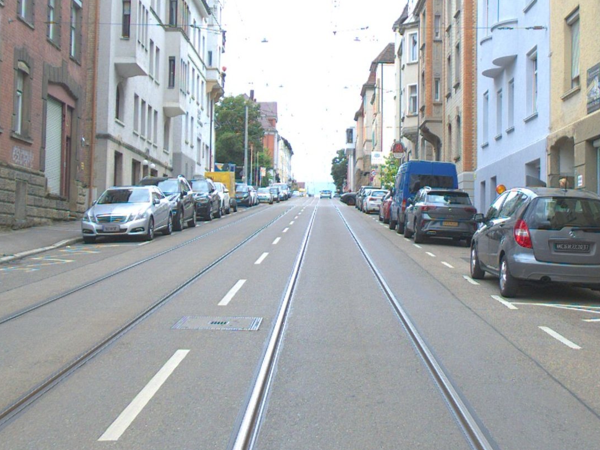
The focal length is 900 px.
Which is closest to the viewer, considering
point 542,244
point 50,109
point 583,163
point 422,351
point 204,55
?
point 422,351

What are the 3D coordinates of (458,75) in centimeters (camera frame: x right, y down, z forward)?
(739, -662, 4126)

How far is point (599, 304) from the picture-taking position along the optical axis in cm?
1262

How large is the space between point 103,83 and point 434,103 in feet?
57.1

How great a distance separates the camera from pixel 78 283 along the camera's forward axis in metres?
13.6

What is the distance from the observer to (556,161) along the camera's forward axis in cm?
2368

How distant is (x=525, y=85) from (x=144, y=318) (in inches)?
776

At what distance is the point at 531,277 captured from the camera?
42.1 feet

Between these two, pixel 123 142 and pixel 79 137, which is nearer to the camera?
pixel 79 137

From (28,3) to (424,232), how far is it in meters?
13.5

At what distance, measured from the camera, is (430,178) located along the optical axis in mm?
29678

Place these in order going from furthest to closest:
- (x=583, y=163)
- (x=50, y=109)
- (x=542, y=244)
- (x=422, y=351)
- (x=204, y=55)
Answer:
(x=204, y=55)
(x=50, y=109)
(x=583, y=163)
(x=542, y=244)
(x=422, y=351)

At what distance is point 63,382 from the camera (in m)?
7.01

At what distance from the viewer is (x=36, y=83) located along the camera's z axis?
1088 inches

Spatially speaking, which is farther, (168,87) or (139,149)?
(168,87)

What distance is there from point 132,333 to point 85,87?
25287 mm

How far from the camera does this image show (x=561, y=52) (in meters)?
23.1

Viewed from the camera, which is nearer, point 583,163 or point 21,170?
point 583,163

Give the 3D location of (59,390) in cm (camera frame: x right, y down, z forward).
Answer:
(-177, 116, 681)

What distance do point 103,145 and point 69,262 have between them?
1959 cm

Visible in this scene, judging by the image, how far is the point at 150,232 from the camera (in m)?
24.6

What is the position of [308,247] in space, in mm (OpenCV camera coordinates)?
(216, 523, 22534)

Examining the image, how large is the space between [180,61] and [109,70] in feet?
42.3
